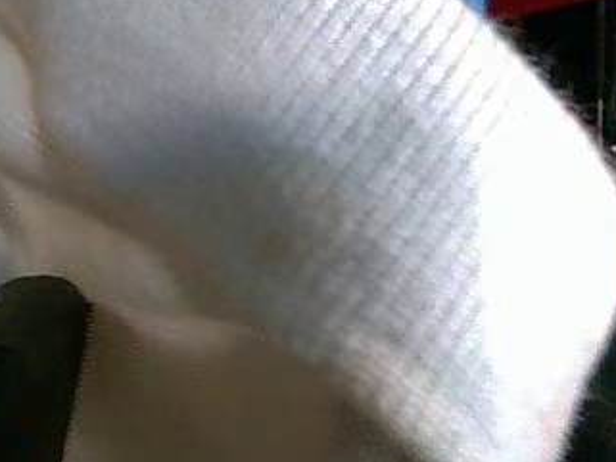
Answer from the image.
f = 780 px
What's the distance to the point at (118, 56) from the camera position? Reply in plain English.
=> The point at (118, 56) sits 60mm from the camera.
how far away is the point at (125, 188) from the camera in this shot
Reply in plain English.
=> As far as I can tell, the point at (125, 188) is 64mm from the camera.
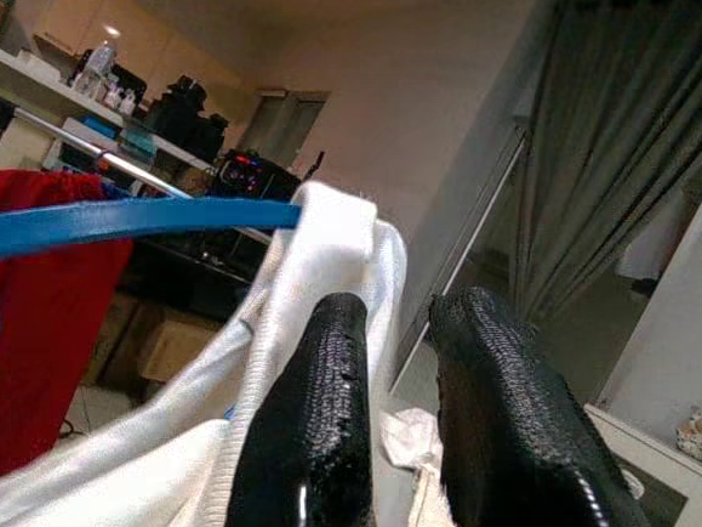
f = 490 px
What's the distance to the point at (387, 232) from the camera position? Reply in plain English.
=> The point at (387, 232) sits 171mm from the camera.
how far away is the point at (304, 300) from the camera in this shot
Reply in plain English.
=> As far as I can tell, the point at (304, 300) is 133mm from the camera.
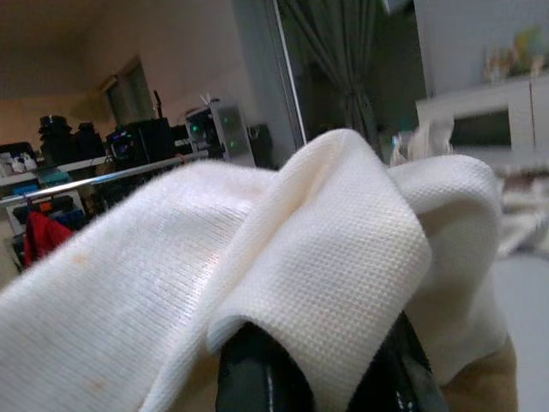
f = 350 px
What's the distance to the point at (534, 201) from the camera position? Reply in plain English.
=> The point at (534, 201) sits 418mm from the camera.
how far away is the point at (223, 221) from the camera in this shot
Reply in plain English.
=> As far as I can tell, the point at (223, 221) is 80mm from the camera.
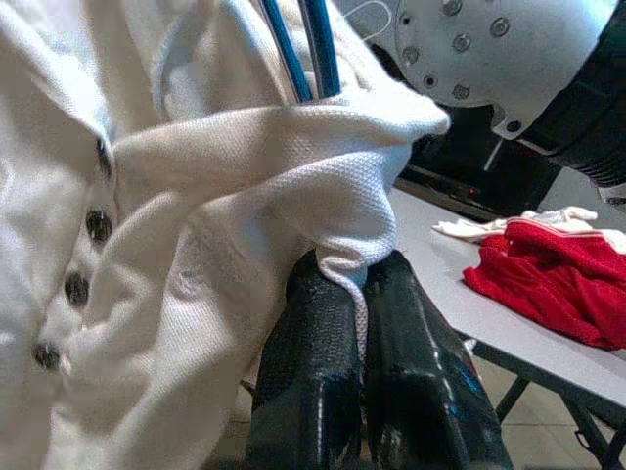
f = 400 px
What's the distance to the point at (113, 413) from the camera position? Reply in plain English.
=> The point at (113, 413) sits 112mm from the camera.
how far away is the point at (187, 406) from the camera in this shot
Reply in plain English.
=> As far as I can tell, the point at (187, 406) is 92mm from the camera.
